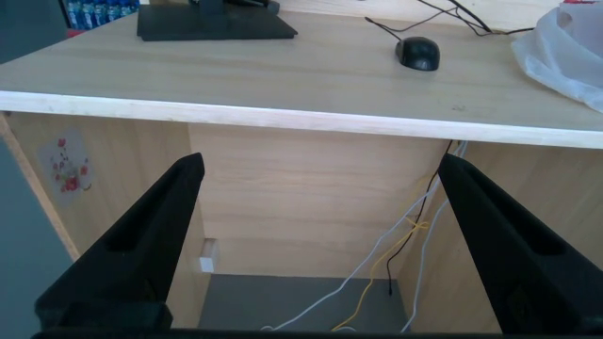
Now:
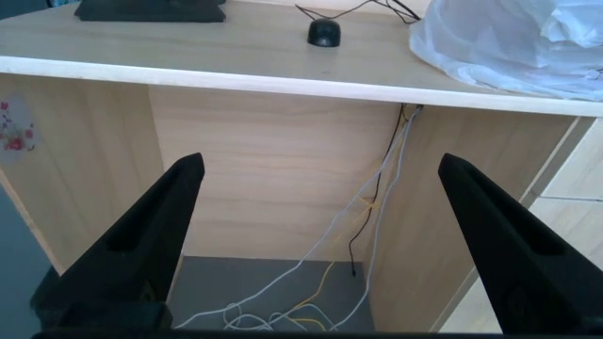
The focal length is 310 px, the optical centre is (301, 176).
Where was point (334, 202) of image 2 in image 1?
[375, 220]
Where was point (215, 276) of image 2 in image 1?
[247, 297]
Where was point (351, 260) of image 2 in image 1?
[389, 278]
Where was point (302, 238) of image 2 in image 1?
[338, 256]
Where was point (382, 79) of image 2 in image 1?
[524, 116]
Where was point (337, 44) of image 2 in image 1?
[437, 67]
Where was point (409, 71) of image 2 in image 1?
[539, 102]
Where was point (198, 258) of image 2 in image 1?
[229, 276]
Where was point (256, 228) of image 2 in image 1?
[290, 246]
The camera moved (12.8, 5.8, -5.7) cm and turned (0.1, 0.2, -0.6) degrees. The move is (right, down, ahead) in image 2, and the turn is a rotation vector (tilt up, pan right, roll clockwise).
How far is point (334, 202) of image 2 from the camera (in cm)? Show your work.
Same point in image 1: (375, 220)
Lens distortion: small
Without the rotation = (375, 220) rotated by (-0.1, -0.2, 0.6) degrees = (373, 221)
Disparity in x = 373 - 334 = 39 px
Pixels from centre = 373 - 301 = 72 px
Depth = (focal length * move right - pixels from centre * move ahead) / disparity = (310 * 12.8 - 72 * (-5.7)) / 39 = (3968 - (-410.4)) / 39 = 4378.4 / 39 = 112.3 cm
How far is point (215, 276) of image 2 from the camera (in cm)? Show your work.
Same point in image 1: (247, 297)
Lens distortion: small
Without the rotation = (247, 297) rotated by (-0.1, -0.2, 0.6) degrees = (245, 297)
Disparity in x = 245 - 215 = 30 px
Pixels from centre = 245 - 301 = -56 px
Depth = (focal length * move right - pixels from centre * move ahead) / disparity = (310 * 12.8 - (-56) * (-5.7)) / 30 = (3968 - 319.2) / 30 = 3648.8 / 30 = 121.6 cm
